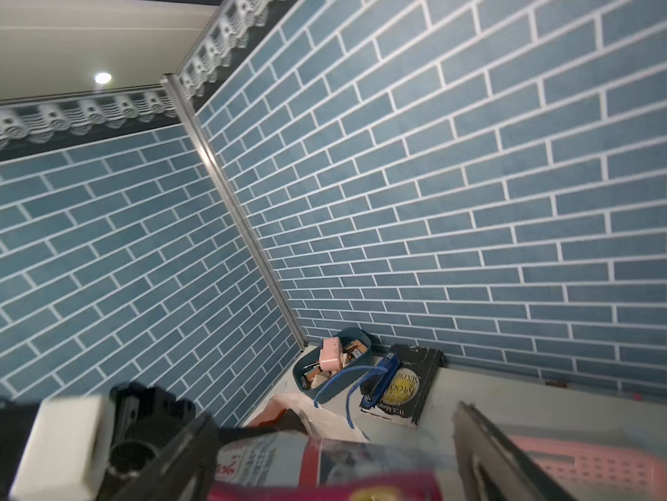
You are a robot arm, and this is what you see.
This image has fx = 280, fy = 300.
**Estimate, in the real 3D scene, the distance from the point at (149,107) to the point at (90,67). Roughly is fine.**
19 cm

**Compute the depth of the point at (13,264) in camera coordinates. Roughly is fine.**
57 cm

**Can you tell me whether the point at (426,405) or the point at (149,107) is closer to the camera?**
the point at (426,405)

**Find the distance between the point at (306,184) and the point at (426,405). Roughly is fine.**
59 cm

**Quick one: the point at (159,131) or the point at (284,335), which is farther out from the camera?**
the point at (284,335)

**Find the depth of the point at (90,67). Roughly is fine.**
60 cm

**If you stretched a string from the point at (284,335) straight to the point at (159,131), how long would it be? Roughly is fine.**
75 cm

